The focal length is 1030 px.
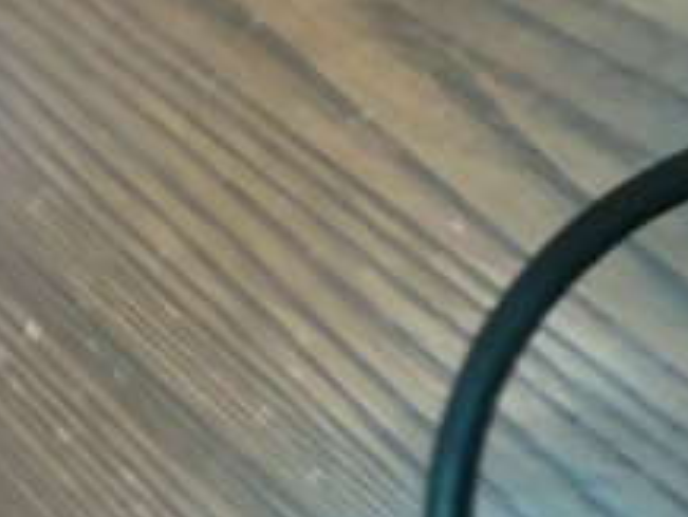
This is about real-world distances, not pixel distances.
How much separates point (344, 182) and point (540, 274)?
0.112 feet

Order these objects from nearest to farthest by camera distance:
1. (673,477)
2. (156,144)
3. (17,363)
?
(673,477) < (156,144) < (17,363)

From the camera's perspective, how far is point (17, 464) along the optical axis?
0.204m

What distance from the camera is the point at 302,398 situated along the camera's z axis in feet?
0.533

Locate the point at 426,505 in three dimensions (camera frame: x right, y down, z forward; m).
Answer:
(0.013, 0.037, 0.151)

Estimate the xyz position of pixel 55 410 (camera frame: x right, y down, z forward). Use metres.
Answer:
(-0.051, 0.028, 0.196)

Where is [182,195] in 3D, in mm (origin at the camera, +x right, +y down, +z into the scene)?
(-25, -10, 173)

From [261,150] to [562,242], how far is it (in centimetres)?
5.2

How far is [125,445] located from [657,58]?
0.373 feet

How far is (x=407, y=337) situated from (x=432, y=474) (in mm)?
20

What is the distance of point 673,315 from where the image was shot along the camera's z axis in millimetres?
126

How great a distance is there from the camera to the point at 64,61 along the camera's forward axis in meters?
0.185

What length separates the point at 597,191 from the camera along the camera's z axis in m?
0.131

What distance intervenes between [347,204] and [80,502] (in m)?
0.082

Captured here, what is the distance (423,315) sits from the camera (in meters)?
0.148

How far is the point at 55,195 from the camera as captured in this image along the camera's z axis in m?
0.190

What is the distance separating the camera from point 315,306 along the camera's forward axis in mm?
159

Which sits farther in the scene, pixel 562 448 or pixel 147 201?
pixel 147 201

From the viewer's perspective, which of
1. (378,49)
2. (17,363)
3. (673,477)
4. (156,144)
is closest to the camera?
(673,477)

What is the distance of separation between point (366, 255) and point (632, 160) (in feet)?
0.142

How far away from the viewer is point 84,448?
7.59 inches

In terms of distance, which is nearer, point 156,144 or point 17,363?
point 156,144

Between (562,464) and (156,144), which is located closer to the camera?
(562,464)
